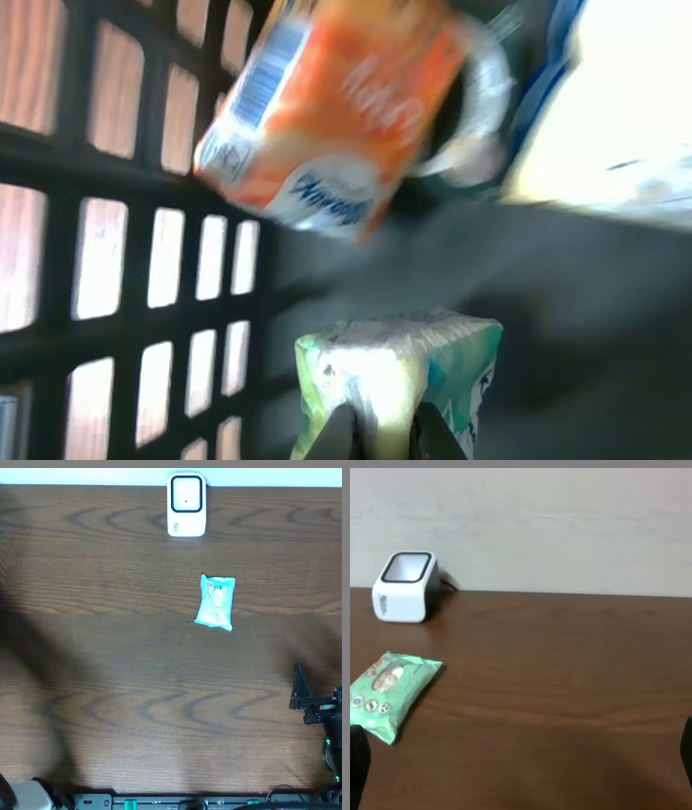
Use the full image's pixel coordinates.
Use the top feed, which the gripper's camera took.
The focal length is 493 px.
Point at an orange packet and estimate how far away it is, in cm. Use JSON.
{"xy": [328, 116], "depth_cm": 13.1}
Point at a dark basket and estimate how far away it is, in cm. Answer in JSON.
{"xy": [116, 289], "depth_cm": 11.2}
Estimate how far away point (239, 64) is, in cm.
15.4
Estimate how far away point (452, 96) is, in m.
0.166
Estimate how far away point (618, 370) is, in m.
0.186
